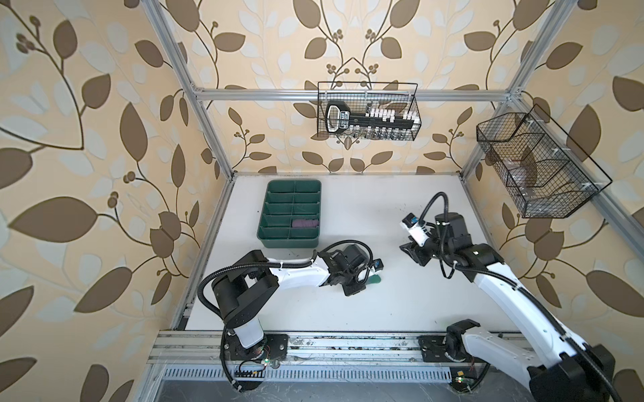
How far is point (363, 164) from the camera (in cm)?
122.8
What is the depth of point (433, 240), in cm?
68.1
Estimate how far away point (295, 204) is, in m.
1.032
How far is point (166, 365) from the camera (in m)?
0.724
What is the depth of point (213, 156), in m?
1.135
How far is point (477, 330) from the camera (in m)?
0.636
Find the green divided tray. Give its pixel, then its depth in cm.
(290, 218), 98.2 cm
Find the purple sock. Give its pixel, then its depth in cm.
(298, 222), 98.2 cm
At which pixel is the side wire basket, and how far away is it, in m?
(545, 175), 0.747 m
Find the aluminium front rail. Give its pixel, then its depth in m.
(169, 347), 0.766 m
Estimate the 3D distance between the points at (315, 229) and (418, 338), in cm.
49.6
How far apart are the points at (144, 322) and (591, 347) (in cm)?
102.2
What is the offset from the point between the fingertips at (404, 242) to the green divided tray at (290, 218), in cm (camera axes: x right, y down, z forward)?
-40.2, -6.1, 18.1
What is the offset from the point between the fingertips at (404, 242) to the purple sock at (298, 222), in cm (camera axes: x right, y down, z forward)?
-37.1, -4.5, 18.1
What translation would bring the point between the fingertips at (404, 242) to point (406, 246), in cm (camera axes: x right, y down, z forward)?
-2.0, 0.0, -8.0
